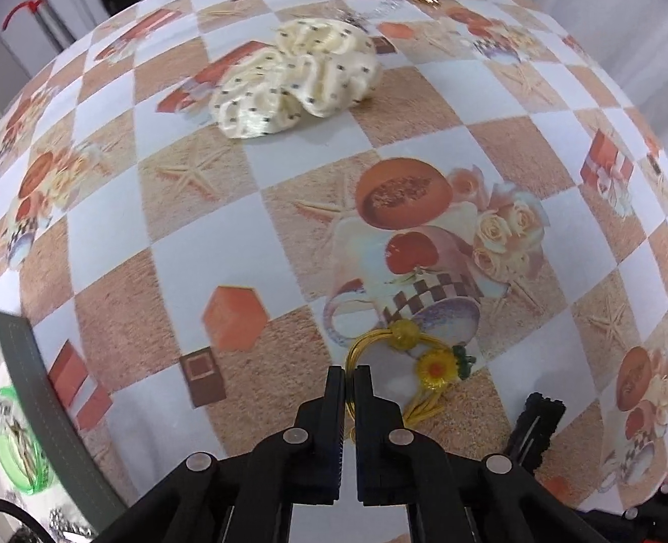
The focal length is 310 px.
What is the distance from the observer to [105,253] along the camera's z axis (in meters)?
0.15

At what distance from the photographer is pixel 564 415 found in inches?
4.97

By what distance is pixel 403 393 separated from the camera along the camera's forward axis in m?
0.13

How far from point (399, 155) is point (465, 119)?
0.198 ft

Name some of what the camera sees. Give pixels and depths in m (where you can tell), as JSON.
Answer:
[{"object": "yellow flower hair tie", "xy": [410, 362]}, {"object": "desk", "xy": [448, 102], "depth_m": 0.178}, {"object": "printed checkered tablecloth", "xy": [110, 233], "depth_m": 0.151}]

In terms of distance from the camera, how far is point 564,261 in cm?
15.0

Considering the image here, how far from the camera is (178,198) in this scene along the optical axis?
0.511ft

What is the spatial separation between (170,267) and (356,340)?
101 millimetres

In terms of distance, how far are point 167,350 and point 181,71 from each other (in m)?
0.20

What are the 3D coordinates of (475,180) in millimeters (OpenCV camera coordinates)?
(80, -53, 161)

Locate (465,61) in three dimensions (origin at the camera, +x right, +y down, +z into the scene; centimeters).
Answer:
(10.2, -17.2, 19.2)

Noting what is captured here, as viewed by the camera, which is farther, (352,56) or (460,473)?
(352,56)

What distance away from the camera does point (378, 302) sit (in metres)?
0.14

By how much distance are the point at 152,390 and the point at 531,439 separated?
0.634 feet

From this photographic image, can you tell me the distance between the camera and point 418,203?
0.511 feet

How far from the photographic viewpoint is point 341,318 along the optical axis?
14.0 centimetres

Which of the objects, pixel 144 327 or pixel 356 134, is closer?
pixel 144 327

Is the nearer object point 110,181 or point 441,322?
point 441,322
